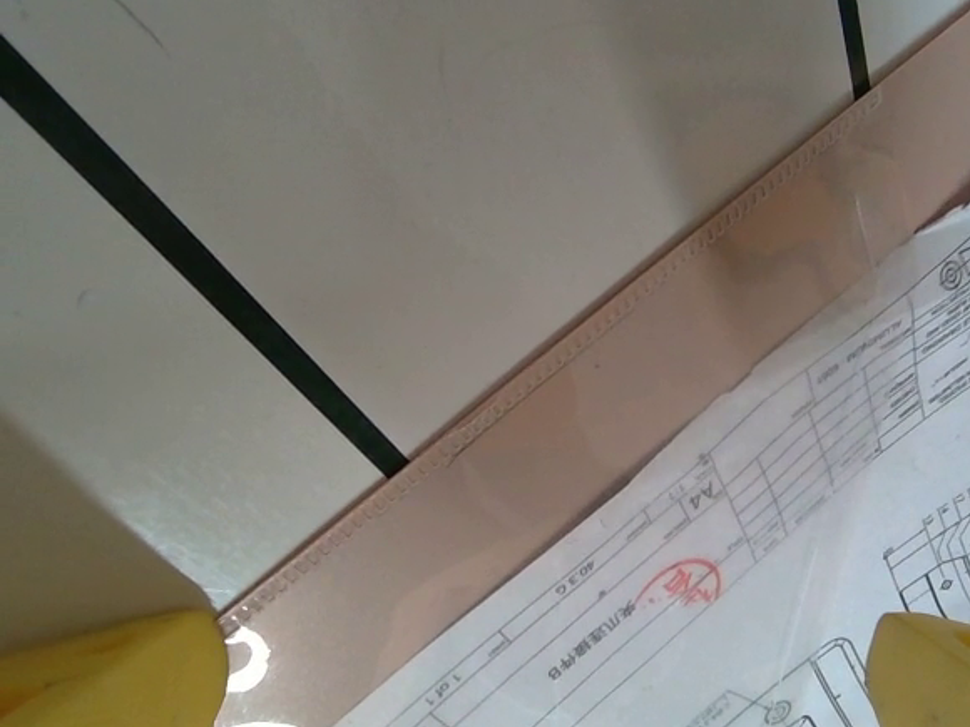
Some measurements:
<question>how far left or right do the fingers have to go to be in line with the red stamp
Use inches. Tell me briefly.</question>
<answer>About 1.3 in to the right.</answer>
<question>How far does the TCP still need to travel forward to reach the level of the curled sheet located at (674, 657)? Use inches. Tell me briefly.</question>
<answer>1.6 in more.</answer>
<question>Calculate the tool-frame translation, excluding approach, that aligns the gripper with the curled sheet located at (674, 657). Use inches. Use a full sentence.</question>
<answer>The gripper should go 1.2 in to the right and 1.8 in down.</answer>
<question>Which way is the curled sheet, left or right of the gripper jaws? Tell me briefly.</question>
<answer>Right!</answer>
